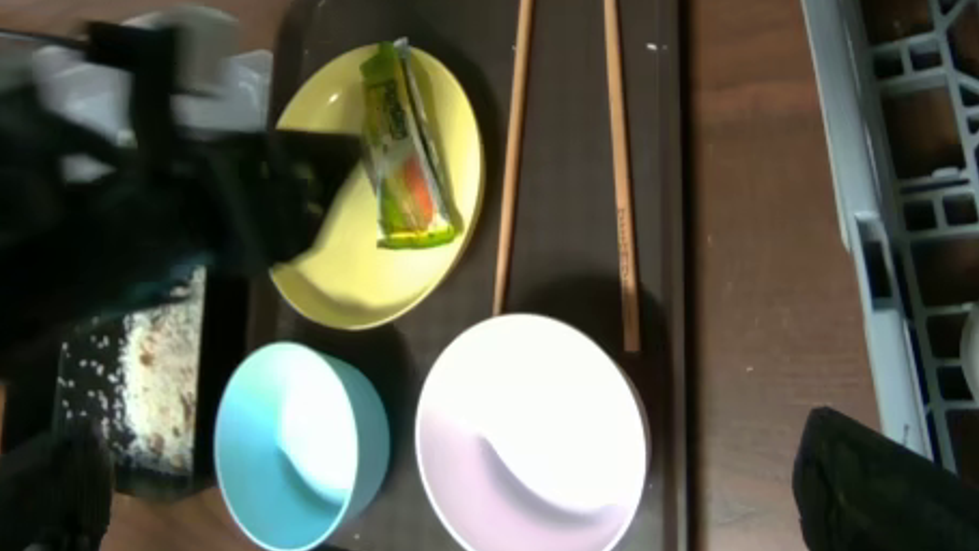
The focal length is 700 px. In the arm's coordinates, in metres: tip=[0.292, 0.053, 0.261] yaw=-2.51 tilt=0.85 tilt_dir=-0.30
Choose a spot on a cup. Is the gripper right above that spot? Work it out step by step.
Cup: pixel (304, 444)
Where the gripper would land: (778, 406)
Error right in the picture: about -0.285 m
Error up in the picture: about -0.031 m
Picture right, in the arm's axes = (cos(yaw), sin(yaw)) = (cos(-2.51), sin(-2.51)) = (-0.807, -0.590)
Picture up, in the arm's axes = (-sin(yaw), cos(yaw)) = (0.590, -0.807)
Move = error right * picture right + error up * picture up = -0.285 * (-0.807, -0.590) + (-0.031) * (0.590, -0.807) = (0.212, 0.193) m
Target = tip + move = (0.292, 0.053) + (0.212, 0.193) = (0.504, 0.246) m
Length of the move = sqrt(0.212^2 + 0.193^2) = 0.287 m
Lined up (within 0.02 m)? 0.287 >= 0.02, so no
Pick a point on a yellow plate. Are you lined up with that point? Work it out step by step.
Yellow plate: pixel (351, 285)
Where the gripper would land: (778, 406)
Error right in the picture: about -0.248 m
Error up in the picture: about 0.071 m
Picture right, in the arm's axes = (cos(yaw), sin(yaw)) = (cos(-2.51), sin(-2.51)) = (-0.807, -0.590)
Picture up, in the arm's axes = (-sin(yaw), cos(yaw)) = (0.590, -0.807)
Move = error right * picture right + error up * picture up = -0.248 * (-0.807, -0.590) + 0.071 * (0.590, -0.807) = (0.242, 0.089) m
Target = tip + move = (0.292, 0.053) + (0.242, 0.089) = (0.534, 0.142) m
Length of the move = sqrt(0.242^2 + 0.089^2) = 0.258 m
Lined up (within 0.02 m)? 0.258 >= 0.02, so no
